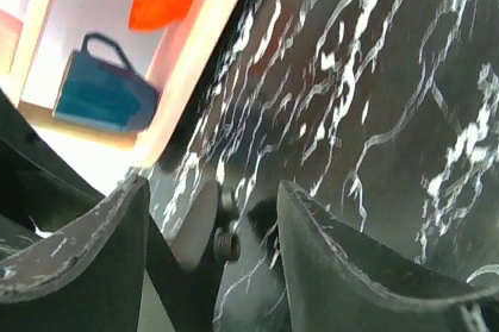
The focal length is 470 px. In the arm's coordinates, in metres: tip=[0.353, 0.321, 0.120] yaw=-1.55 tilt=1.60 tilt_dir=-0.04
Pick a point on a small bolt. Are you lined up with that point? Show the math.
Small bolt: pixel (226, 246)
Going straight down, the gripper lands at: (444, 262)
Error right in the image: about -0.127 m
Error up in the image: about 0.064 m
Image right, in the arm's axes = (cos(yaw), sin(yaw)) = (cos(-1.55), sin(-1.55)) = (0.021, -1.000)
Image up, in the arm's axes = (-sin(yaw), cos(yaw)) = (1.000, 0.021)
Move = error right * image right + error up * image up = -0.127 * (0.021, -1.000) + 0.064 * (1.000, 0.021) = (0.061, 0.128) m
New position = tip + move = (0.353, 0.321) + (0.061, 0.128) = (0.414, 0.449) m
Length of the move = sqrt(0.061^2 + 0.128^2) = 0.142 m
Lined up (within 0.02 m)? 0.142 >= 0.02, so no
